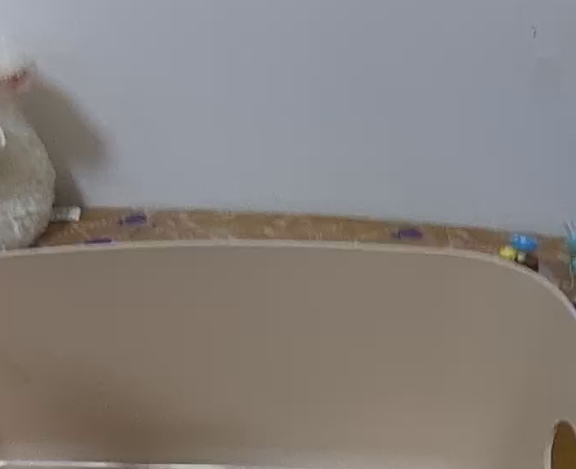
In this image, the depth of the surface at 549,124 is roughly 50.2 cm.
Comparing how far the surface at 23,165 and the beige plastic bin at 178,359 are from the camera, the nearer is the beige plastic bin at 178,359.
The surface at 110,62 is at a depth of 55.3 cm.
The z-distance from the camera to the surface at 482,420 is 25.5 cm.
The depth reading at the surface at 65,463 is 29.6 cm.
